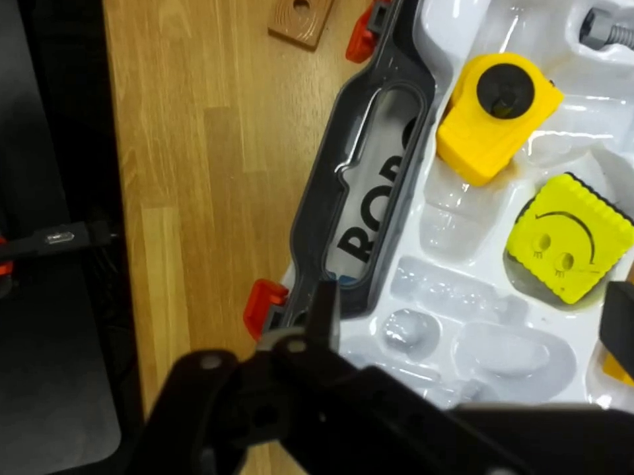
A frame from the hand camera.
Q1. Edge to edge, how wide is the black knob at (505,92)?
A1. about 3.0 centimetres

Q2. What's the z-distance of the white moulded tray at (451,234) from the camera?
A2. about 25.8 centimetres

